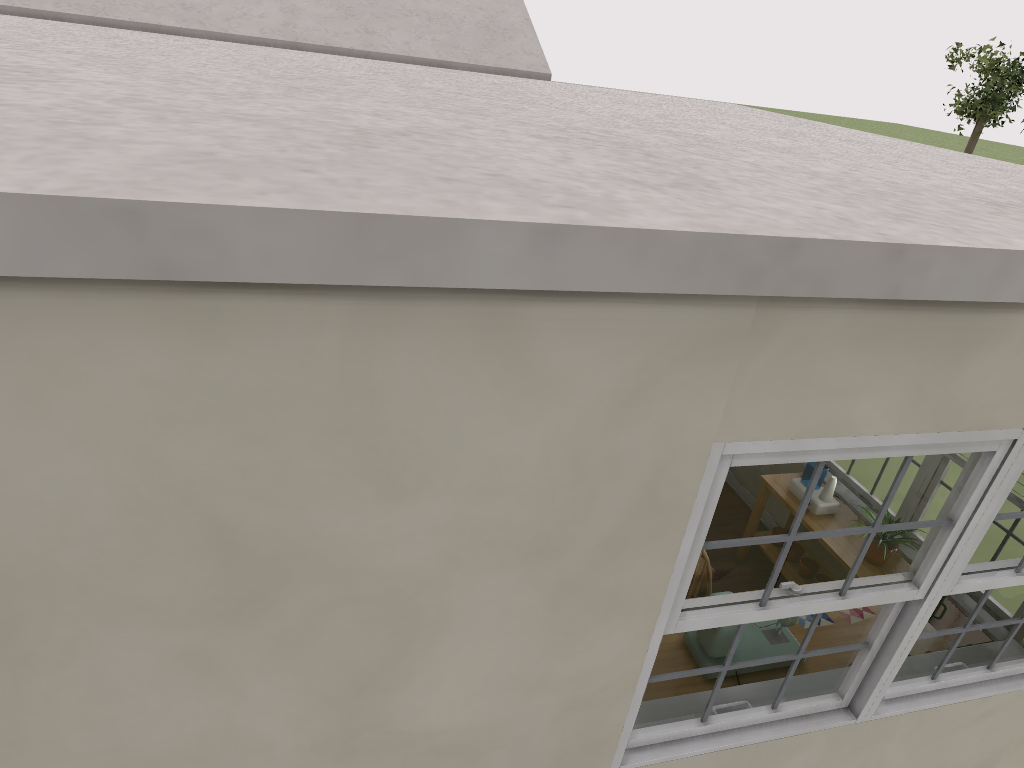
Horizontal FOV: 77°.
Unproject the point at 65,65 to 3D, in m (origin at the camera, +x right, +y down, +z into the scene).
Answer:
(-1.310, -0.934, 1.905)

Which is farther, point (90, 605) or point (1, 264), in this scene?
point (90, 605)

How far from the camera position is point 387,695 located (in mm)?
1376

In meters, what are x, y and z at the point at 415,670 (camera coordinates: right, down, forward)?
(-0.202, 0.601, 1.361)

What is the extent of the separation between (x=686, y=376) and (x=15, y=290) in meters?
1.01

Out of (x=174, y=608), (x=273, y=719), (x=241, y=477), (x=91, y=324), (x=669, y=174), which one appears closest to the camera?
(x=91, y=324)

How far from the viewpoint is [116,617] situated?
110.3 cm

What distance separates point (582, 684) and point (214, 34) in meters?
4.38

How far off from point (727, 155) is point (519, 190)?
110.1 cm

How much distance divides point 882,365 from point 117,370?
1335 millimetres

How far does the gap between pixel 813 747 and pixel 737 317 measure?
62.89 inches

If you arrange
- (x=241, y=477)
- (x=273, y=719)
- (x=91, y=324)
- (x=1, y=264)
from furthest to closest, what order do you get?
(x=273, y=719), (x=241, y=477), (x=91, y=324), (x=1, y=264)

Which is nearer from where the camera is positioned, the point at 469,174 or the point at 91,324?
the point at 91,324

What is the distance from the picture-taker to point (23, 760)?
3.949 feet

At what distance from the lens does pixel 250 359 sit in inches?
37.22

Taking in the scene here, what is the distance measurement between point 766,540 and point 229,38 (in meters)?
4.37

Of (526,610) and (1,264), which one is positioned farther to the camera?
(526,610)

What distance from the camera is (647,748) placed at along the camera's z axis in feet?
5.96

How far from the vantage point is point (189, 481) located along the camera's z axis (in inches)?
39.96

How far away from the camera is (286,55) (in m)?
3.63

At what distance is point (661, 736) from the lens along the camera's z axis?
181.9 cm

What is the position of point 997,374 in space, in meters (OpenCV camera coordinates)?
(1.033, -0.020, 1.382)

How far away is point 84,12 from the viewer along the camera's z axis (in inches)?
153.50
